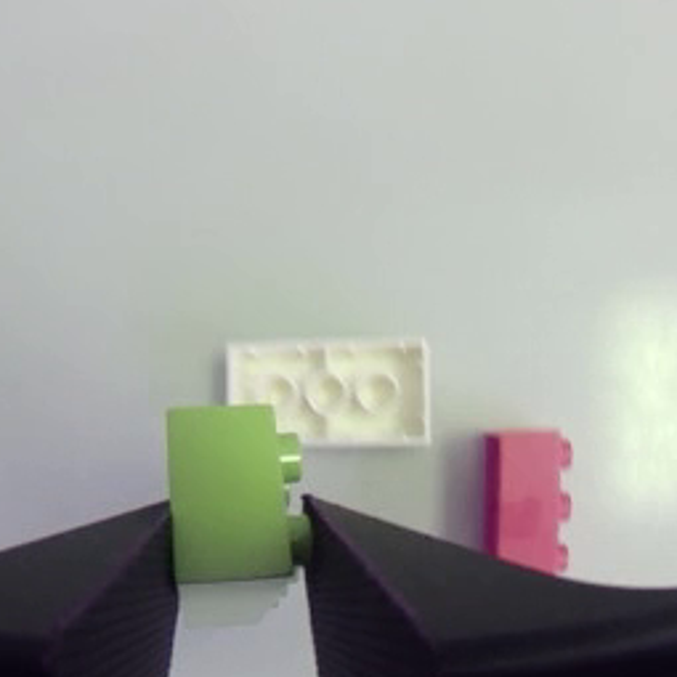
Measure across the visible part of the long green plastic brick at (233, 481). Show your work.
True size ≈ 3.4 cm
Opposite edges: (229, 406), (240, 578)
Size in the image = √((240 - 229)² + (578 - 406)²) = 172 px
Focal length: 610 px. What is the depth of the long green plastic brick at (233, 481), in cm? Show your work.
Depth = focal length × true size / size in the image = 610 × 3.4 / 172 = 12.1 cm
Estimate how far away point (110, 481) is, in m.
0.225
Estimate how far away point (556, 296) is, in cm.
19.1
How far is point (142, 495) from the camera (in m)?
0.221
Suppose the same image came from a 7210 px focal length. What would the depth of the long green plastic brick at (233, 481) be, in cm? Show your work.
Depth = focal length × true size / size in the image = 7210 × 3.4 / 172 = 142.5 cm
